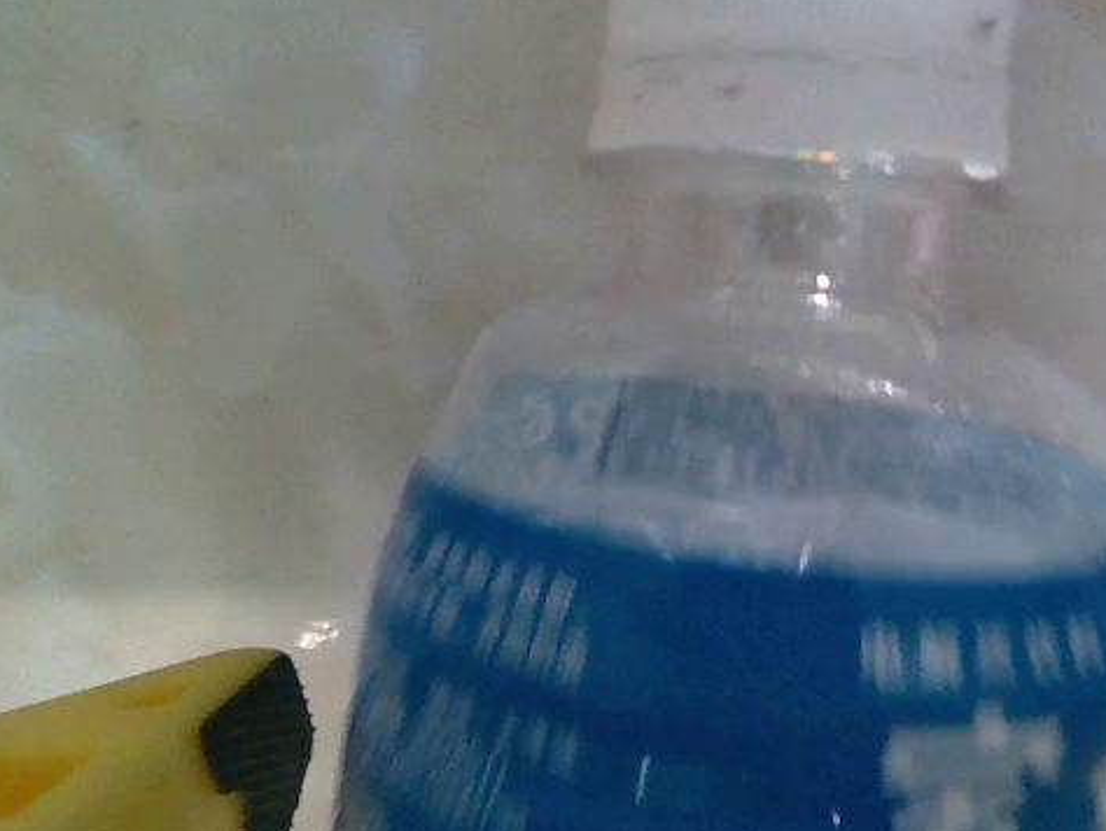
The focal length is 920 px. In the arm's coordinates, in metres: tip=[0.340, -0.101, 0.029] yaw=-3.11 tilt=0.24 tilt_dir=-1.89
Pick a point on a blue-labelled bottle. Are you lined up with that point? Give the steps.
Blue-labelled bottle: pixel (782, 687)
Going straight down, the gripper lands at: (666, 622)
Offset right in the image ≈ 0.003 m
Offset up in the image ≈ 0.024 m (as if seen from straight overhead; perspective puts the point's pixel below the landing spot)
Image right, in the arm's axes = (cos(yaw), sin(yaw)) = (cos(-3.11), sin(-3.11)) = (-1.000, -0.032)
Image up, in the arm's axes = (-sin(yaw), cos(yaw)) = (0.032, -1.000)
Move = offset right · image right + offset up · image up = 0.003 · (-1.000, -0.032) + 0.024 · (0.032, -1.000) = (-0.002, -0.024) m
Target = tip + move = (0.340, -0.101) + (-0.002, -0.024) = (0.338, -0.125) m
Length of the move = √((-0.002)² + (-0.024)²) = 0.024 m
Lined up (within 0.02 m)? 0.024 ≥ 0.02, so no
